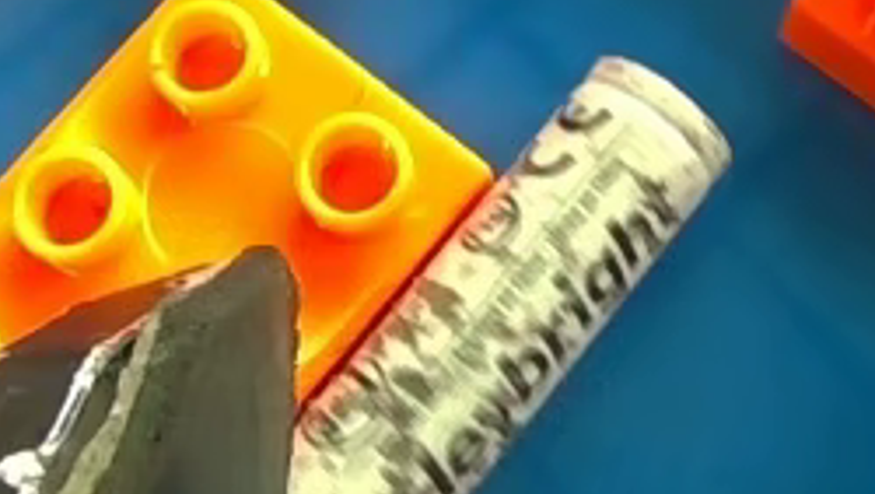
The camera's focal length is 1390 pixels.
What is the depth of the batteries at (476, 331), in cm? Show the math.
Real size ≈ 1.4 cm
Edge pixels: (413, 281), (550, 391)
Size in pixels = √((550 - 413)² + (391 - 281)²) = 176 px
Depth = focal length · real size / size in pixels = 1390 · 1.4 / 176 = 11.1 cm
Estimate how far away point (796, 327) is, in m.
0.115
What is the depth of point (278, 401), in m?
0.099
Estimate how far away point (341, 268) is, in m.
0.109
